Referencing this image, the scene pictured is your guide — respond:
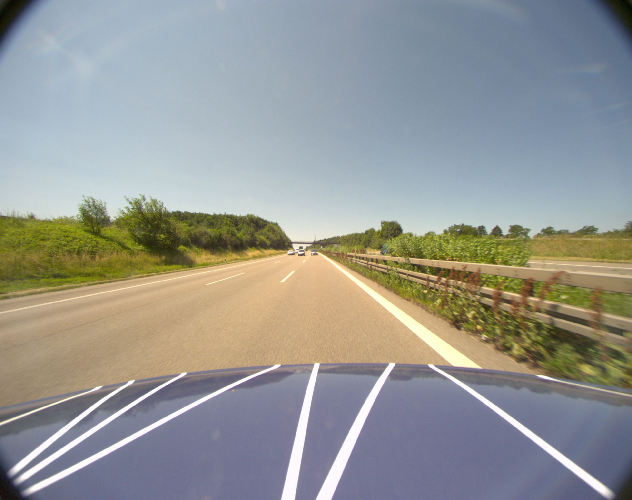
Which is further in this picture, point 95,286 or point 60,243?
point 60,243

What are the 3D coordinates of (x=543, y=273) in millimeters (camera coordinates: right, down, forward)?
(5070, 457, 4963)

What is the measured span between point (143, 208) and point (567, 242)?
1899 inches

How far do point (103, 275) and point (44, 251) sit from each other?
3494 millimetres

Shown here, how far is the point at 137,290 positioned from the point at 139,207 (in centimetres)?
1967

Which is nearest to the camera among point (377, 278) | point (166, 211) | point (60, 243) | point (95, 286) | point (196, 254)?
point (377, 278)

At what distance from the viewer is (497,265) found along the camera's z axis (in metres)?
6.44

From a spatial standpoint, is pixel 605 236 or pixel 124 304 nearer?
pixel 124 304

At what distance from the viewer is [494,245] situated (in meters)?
6.60

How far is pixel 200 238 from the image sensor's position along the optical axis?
3638 centimetres

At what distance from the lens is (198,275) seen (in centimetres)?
1687

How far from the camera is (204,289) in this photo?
1045cm

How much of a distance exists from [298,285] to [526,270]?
8.06 meters

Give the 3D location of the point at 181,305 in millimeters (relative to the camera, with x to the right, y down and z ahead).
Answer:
(-4542, 1756, 7400)

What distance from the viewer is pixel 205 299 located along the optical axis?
8130mm

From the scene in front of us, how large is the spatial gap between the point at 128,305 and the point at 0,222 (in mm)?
18386

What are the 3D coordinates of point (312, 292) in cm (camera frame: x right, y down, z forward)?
(-18, 157, 870)

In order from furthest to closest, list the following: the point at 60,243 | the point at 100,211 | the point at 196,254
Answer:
the point at 196,254
the point at 100,211
the point at 60,243

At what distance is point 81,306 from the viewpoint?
7805 mm

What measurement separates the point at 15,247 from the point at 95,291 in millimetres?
8975

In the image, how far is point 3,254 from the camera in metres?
13.2

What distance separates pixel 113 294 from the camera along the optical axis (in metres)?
10.2

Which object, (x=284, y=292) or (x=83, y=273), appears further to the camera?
(x=83, y=273)
